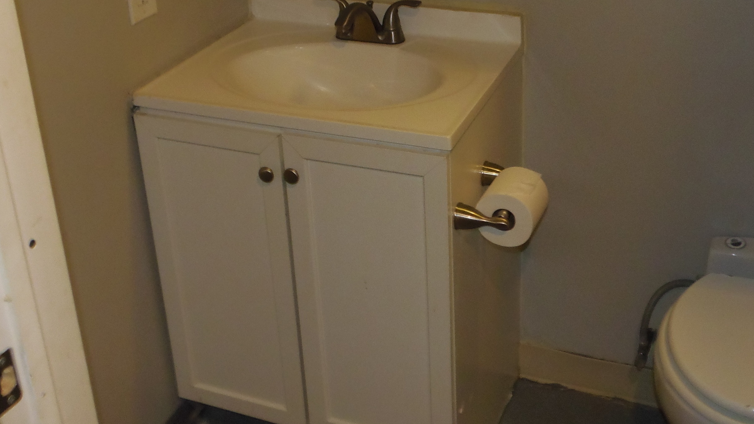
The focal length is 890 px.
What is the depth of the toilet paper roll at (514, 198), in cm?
156.0
